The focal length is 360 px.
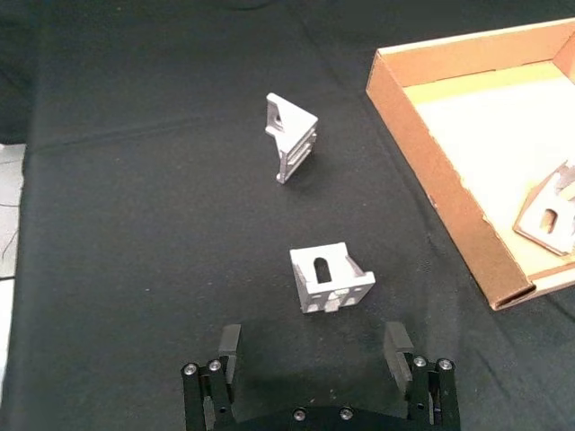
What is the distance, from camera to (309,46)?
331 millimetres

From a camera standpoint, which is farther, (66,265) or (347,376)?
(66,265)

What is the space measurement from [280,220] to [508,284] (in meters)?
0.140

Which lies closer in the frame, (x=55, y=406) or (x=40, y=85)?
(x=55, y=406)

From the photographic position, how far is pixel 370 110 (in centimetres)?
29.4

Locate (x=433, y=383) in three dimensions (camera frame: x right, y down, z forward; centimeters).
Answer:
(5.5, 6.3, 13.2)

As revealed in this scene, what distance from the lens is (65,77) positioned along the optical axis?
292 millimetres

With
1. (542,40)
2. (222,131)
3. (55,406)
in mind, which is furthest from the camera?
(542,40)

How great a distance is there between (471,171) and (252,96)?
18.3 cm

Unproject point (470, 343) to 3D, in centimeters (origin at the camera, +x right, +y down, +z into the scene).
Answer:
(10.8, 7.5, 20.6)

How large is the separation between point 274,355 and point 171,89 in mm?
225

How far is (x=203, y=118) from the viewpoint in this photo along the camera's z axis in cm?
27.9

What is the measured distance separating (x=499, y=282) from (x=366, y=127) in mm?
149

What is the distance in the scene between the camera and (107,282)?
0.690 feet

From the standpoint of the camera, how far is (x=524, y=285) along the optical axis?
18.8 cm

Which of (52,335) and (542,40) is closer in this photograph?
(52,335)

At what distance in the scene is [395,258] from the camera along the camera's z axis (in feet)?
0.754

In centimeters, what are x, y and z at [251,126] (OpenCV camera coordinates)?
(-2.8, -7.1, 27.8)

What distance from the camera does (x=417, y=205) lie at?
251 millimetres

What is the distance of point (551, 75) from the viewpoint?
1.080ft

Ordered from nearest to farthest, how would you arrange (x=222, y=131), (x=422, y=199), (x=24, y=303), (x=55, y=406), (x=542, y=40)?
(x=55, y=406) < (x=24, y=303) < (x=422, y=199) < (x=222, y=131) < (x=542, y=40)

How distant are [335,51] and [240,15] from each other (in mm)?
103

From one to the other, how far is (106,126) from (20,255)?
0.363 ft
